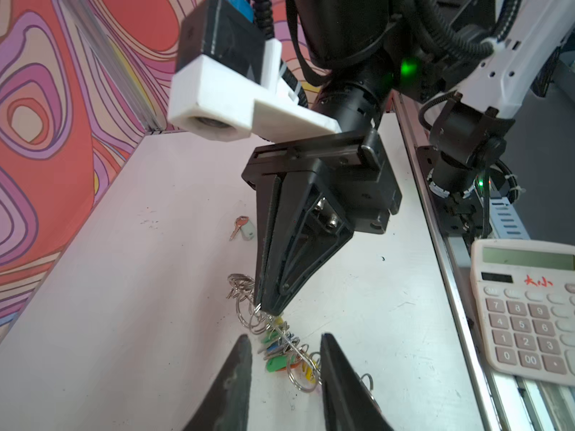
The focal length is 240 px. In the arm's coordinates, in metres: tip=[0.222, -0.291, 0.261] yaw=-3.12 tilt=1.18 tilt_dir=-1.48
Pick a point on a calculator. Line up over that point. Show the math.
Calculator: pixel (546, 337)
Going straight down, the gripper lands at: (322, 402)
Offset right in the picture ≈ 0.259 m
Offset up in the picture ≈ 0.050 m
Picture right, in the arm's axes = (cos(yaw), sin(yaw)) = (cos(-3.12), sin(-3.12)) = (-1.000, -0.022)
Picture up, in the arm's axes = (-sin(yaw), cos(yaw)) = (0.022, -1.000)
Move = offset right * picture right + offset up * picture up = 0.259 * (-1.000, -0.022) + 0.050 * (0.022, -1.000) = (-0.258, -0.056) m
Target = tip + move = (0.222, -0.291) + (-0.258, -0.056) = (-0.036, -0.347) m
Length of the move = sqrt((-0.258)^2 + (-0.056)^2) = 0.264 m
Lined up before moving (within 0.02 m)? 0.264 >= 0.02, so no
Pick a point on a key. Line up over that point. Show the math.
Key: pixel (239, 220)
Going straight down, the gripper lands at: (322, 402)
Offset right in the picture ≈ -0.131 m
Offset up in the picture ≈ 0.270 m
Picture right, in the arm's axes = (cos(yaw), sin(yaw)) = (cos(-3.12), sin(-3.12)) = (-1.000, -0.022)
Picture up, in the arm's axes = (-sin(yaw), cos(yaw)) = (0.022, -1.000)
Move = offset right * picture right + offset up * picture up = -0.131 * (-1.000, -0.022) + 0.270 * (0.022, -1.000) = (0.137, -0.267) m
Target = tip + move = (0.222, -0.291) + (0.137, -0.267) = (0.359, -0.558) m
Length of the move = sqrt(0.137^2 + (-0.267)^2) = 0.300 m
Lined up before moving (within 0.02 m)? 0.300 >= 0.02, so no
